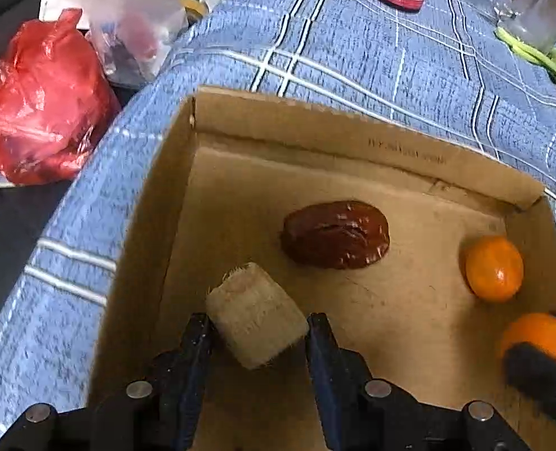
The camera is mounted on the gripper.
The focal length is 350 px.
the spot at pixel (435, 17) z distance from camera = 294 millimetres
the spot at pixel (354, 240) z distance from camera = 134 millimetres
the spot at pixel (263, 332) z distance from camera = 106 millimetres
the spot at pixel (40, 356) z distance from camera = 109 millimetres
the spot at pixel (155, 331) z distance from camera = 123 millimetres
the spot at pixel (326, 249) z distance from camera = 133 millimetres
